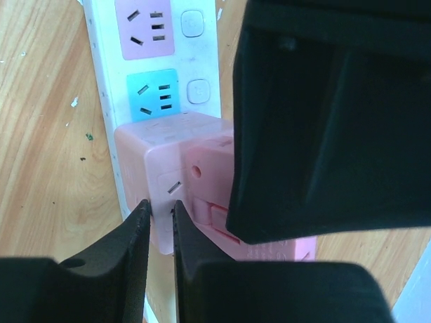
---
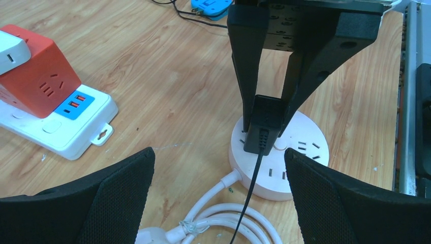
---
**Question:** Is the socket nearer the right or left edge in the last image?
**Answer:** left

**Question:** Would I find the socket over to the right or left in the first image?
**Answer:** left

